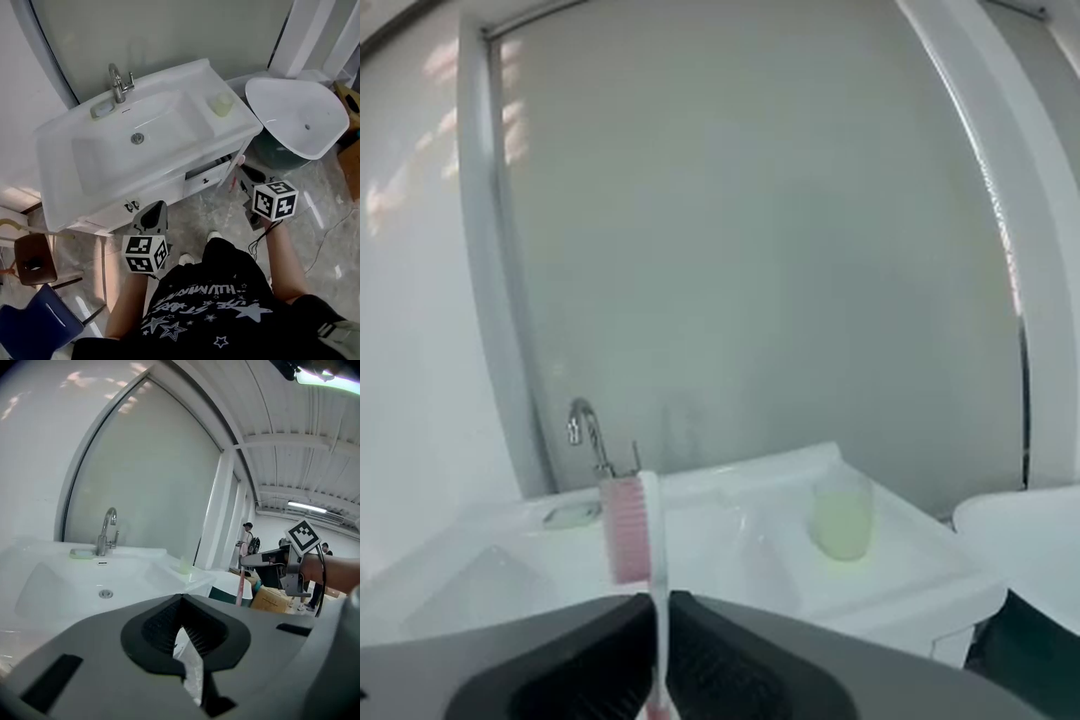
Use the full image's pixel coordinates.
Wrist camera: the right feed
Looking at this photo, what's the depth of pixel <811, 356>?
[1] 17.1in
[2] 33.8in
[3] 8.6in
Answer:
[2]
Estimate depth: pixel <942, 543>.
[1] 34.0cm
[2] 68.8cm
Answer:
[1]
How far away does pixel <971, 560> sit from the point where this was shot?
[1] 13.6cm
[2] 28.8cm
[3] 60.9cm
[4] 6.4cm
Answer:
[2]
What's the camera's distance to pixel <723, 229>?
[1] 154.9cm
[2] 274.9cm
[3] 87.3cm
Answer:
[3]
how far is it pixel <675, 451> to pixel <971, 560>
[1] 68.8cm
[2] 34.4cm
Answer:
[1]
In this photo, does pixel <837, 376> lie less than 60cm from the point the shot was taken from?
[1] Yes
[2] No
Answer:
[2]
